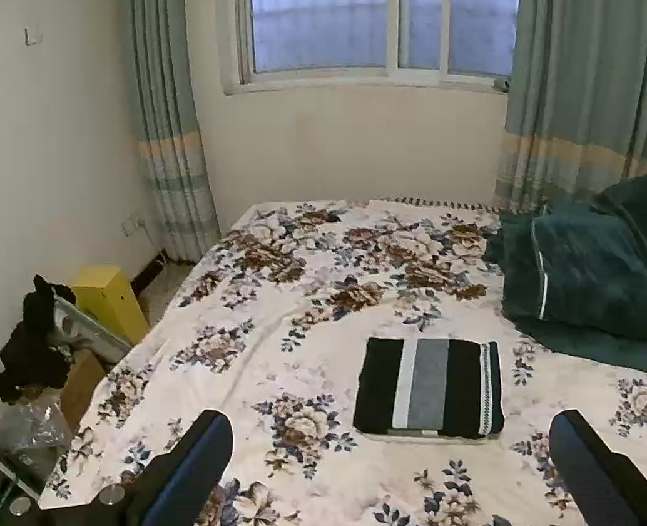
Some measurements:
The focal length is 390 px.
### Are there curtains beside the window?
Yes, there are.

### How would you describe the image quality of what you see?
The picture is fairly evenly lit but a bit soft, with little fine detail.

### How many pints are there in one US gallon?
8 pints

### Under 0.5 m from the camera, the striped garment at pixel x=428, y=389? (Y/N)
N

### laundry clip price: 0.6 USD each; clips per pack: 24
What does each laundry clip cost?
0.6 USD

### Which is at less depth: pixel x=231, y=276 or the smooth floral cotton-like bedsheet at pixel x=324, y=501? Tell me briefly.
The smooth floral cotton-like bedsheet at pixel x=324, y=501 is closest.

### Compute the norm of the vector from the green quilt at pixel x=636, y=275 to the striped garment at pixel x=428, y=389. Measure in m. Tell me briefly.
They're about 0.630 m apart.

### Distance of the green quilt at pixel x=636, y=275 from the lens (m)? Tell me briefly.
The camera is 0.744 m from the green quilt at pixel x=636, y=275.

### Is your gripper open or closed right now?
My gripper is open, with its two fingers wide apart.

